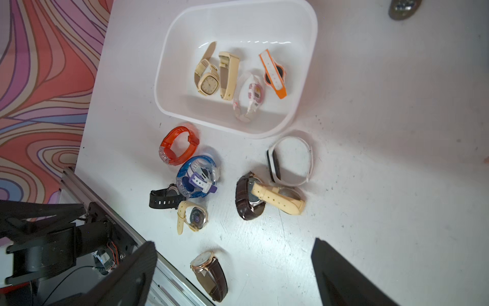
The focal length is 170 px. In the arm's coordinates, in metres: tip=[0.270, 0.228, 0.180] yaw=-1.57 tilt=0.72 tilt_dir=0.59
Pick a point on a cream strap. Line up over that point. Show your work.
Cream strap: pixel (264, 198)
Going straight down, the gripper lands at: (283, 208)
Gap right in the picture ~ -0.024 m
Gap up in the picture ~ 0.010 m
Picture right, in the arm's axes = (cos(yaw), sin(yaw)) = (cos(-1.57), sin(-1.57)) = (0.001, -1.000)
Picture up, in the arm's axes = (-sin(yaw), cos(yaw)) = (1.000, 0.001)
Move = gap right * picture right + gap up * picture up = -0.024 * (0.001, -1.000) + 0.010 * (1.000, 0.001) = (0.010, 0.024) m
Goal = tip + move = (0.270, 0.228) + (0.010, 0.024) = (0.280, 0.252) m
Length of the move = sqrt(0.010**2 + 0.024**2) = 0.026 m
Lined up to begin with (within 0.02 m)? 0.026 >= 0.02, so no
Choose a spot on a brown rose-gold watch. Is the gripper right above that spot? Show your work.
Brown rose-gold watch: pixel (209, 275)
Going straight down, the gripper lands at: (283, 208)
Gap right in the picture ~ -0.122 m
Gap up in the picture ~ -0.110 m
Picture right, in the arm's axes = (cos(yaw), sin(yaw)) = (cos(-1.57), sin(-1.57)) = (0.001, -1.000)
Picture up, in the arm's axes = (-sin(yaw), cos(yaw)) = (1.000, 0.001)
Move = gap right * picture right + gap up * picture up = -0.122 * (0.001, -1.000) + (-0.110) * (1.000, 0.001) = (-0.110, 0.122) m
Goal = tip + move = (0.270, 0.228) + (-0.110, 0.122) = (0.160, 0.350) m
Length of the move = sqrt((-0.110)**2 + 0.122**2) = 0.164 m
Lined up (within 0.02 m)? 0.164 >= 0.02, so no
